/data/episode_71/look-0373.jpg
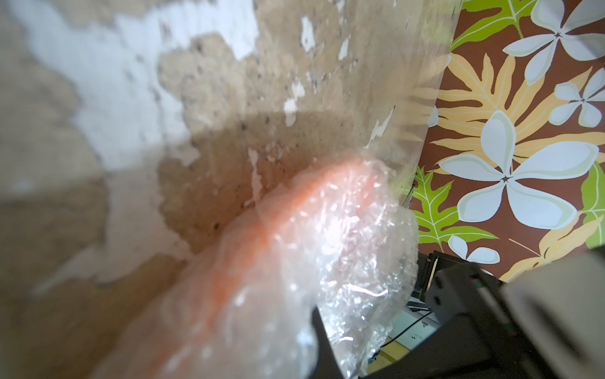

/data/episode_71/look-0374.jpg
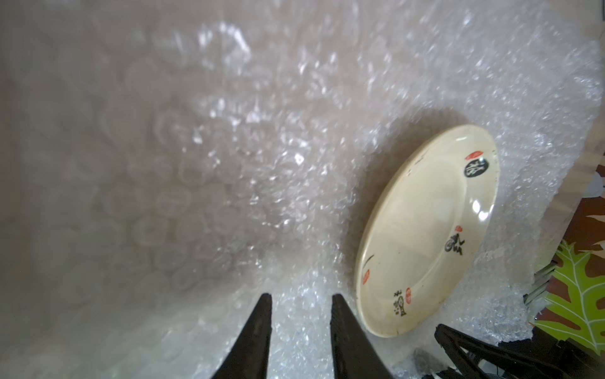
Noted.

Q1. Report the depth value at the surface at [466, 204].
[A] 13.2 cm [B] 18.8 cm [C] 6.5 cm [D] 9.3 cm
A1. B

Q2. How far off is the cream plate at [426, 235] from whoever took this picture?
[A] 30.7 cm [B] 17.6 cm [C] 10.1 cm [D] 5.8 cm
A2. B

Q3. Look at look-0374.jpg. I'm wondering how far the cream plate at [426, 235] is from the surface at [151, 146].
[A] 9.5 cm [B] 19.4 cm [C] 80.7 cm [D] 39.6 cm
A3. B

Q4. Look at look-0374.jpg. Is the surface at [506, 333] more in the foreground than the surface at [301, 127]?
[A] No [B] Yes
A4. A

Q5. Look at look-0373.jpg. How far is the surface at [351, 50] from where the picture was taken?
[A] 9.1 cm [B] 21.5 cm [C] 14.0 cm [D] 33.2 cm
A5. A

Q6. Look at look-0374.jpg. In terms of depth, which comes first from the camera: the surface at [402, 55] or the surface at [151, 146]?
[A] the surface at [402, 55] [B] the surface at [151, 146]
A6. B

